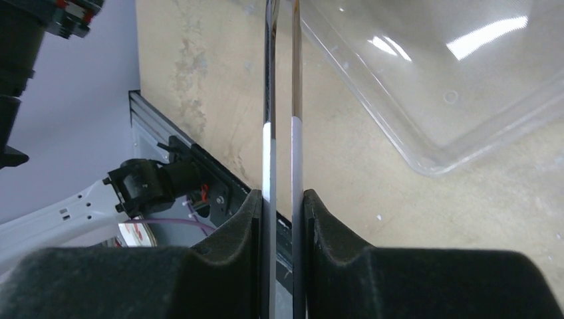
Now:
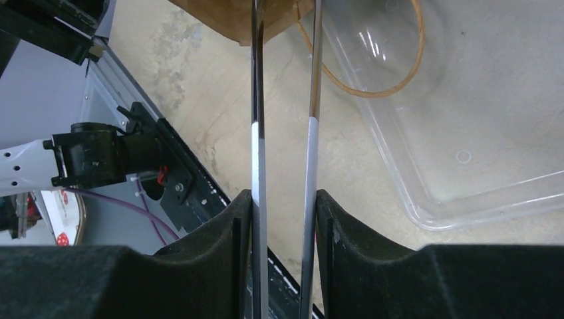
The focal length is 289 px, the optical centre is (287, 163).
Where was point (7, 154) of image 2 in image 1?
[79, 196]
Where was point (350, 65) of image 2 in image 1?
[328, 45]
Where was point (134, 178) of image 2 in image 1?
[185, 202]
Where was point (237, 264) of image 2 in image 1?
on the gripper
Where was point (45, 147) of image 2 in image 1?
[105, 183]
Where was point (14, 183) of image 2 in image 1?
[89, 217]
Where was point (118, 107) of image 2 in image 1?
[158, 144]
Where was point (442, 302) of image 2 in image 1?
on the gripper
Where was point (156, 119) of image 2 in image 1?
[190, 146]
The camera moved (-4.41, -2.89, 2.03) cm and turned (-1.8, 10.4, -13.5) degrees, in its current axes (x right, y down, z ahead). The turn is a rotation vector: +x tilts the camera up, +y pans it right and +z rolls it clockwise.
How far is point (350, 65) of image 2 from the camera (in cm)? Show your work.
In image 1: (328, 45)
Lens distortion: small
With the camera's turn undone = (328, 45) rotated by (1.8, -10.4, 13.5) degrees = (303, 43)
Shift in x = 303 − 350 = -47 px
Pixels from centre = 303 − 287 = 16 px
Depth = (focal length × move right − pixels from centre × move ahead) / shift = (289 × (-4.41) − 16 × 2.03) / (-47) = (-1274.49 − 32.48) / (-47) = -1306.97 / (-47) = 27.8 cm
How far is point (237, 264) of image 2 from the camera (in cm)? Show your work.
In image 1: it moves with the camera, so can't triangulate
Depth ≈ 9.0 cm
